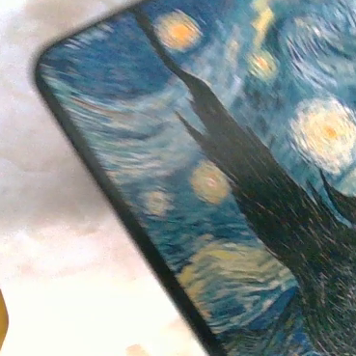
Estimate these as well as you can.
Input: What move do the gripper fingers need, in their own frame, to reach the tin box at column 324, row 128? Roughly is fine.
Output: Using the gripper's own axes, the move from the fingertips to the tin box at column 324, row 128 is 5 cm right, 2 cm up and 8 cm forward.
